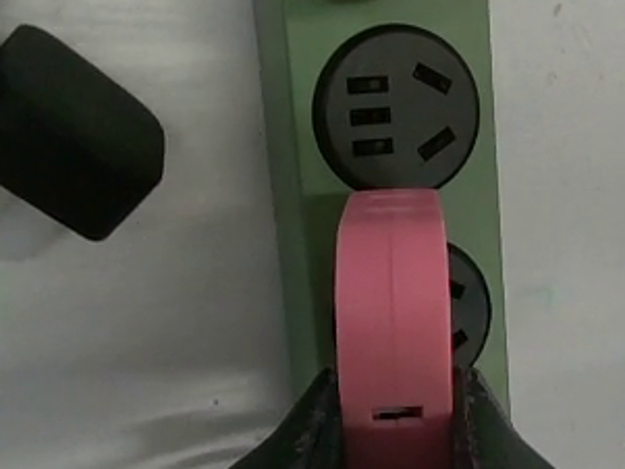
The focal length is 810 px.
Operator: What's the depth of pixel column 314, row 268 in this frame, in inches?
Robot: 6.7 inches
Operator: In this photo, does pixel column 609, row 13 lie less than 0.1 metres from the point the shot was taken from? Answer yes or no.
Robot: no
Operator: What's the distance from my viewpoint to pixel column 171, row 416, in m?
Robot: 0.200 metres
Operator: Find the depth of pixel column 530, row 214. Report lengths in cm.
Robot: 22.3 centimetres
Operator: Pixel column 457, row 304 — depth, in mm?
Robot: 173 millimetres
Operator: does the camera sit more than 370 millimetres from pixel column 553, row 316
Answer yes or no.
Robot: no
